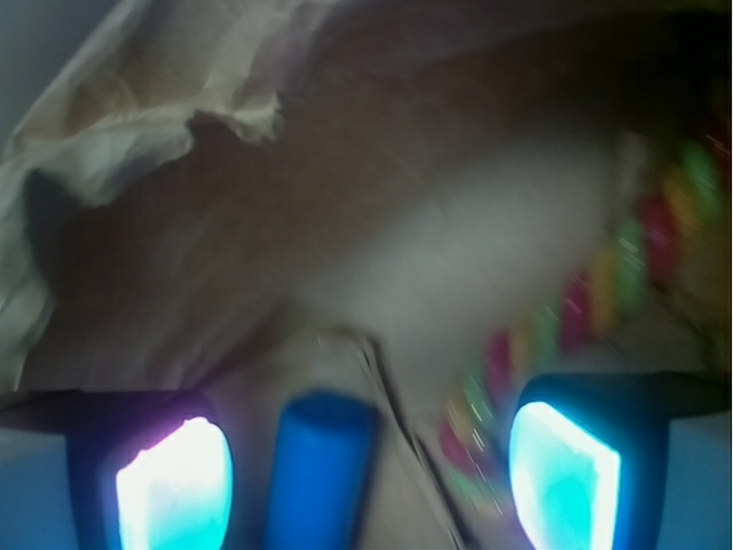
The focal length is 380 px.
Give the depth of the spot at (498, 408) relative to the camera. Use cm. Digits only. 11.5
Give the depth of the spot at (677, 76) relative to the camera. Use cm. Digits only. 10.1
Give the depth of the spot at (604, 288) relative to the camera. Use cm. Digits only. 10.7
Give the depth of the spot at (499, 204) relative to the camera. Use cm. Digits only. 12.1
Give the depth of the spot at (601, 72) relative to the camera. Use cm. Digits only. 10.6
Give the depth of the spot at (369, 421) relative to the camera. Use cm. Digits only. 12.6
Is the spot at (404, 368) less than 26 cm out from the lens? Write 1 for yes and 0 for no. 1
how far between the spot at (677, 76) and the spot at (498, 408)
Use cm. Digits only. 11.5
